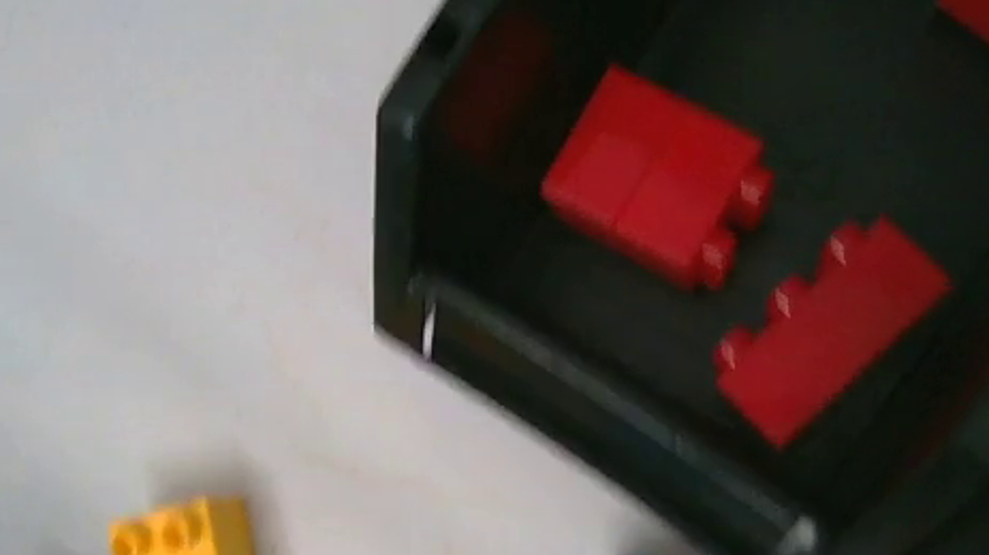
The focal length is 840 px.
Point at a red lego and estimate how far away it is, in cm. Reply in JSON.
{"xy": [654, 176], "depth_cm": 18.4}
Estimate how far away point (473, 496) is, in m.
0.224
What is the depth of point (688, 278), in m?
0.193
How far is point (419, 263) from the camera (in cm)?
17.9
